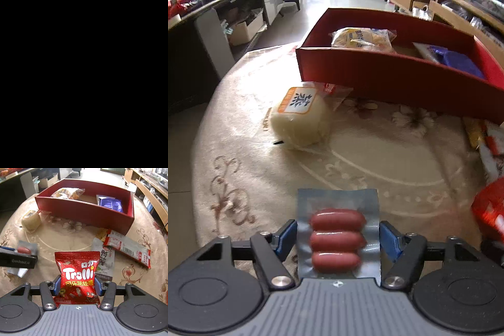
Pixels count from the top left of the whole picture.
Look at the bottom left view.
[INFO] the blue pouch near (111, 202) z distance from camera: 252 millimeters.
[INFO] point (104, 178) z distance from camera: 1316 millimeters.
[INFO] point (69, 299) z distance from camera: 114 millimeters.
